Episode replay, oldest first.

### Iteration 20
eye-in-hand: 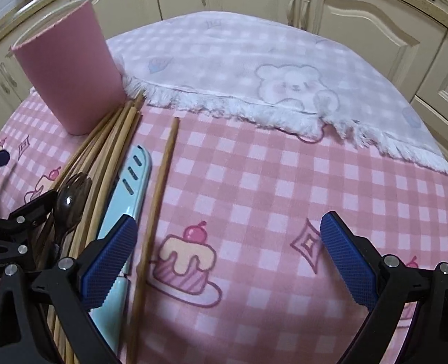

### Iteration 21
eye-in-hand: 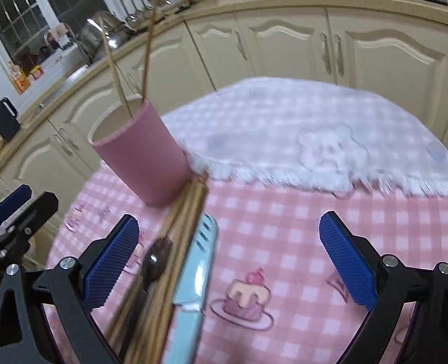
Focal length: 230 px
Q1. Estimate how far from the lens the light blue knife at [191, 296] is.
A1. I'd estimate 18.3 centimeters.

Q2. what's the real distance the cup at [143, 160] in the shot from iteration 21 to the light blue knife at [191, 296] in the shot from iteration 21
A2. Looks like 13.9 centimeters.

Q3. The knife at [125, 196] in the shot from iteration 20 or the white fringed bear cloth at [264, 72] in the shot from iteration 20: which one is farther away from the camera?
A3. The white fringed bear cloth.

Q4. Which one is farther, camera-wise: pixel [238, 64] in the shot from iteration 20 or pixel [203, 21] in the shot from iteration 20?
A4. Pixel [203, 21] in the shot from iteration 20, it's more distant.

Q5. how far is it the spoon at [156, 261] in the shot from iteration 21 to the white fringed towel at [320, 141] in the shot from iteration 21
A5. That's roughly 21.7 centimeters.

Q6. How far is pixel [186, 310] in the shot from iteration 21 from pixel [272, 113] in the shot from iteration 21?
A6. Somewhere around 26.0 centimeters.

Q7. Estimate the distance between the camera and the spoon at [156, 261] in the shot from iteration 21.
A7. Looks like 21.2 centimeters.

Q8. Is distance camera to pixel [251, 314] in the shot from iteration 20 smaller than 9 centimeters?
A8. no

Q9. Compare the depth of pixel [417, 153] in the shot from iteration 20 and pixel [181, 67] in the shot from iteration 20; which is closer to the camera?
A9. Pixel [417, 153] in the shot from iteration 20.

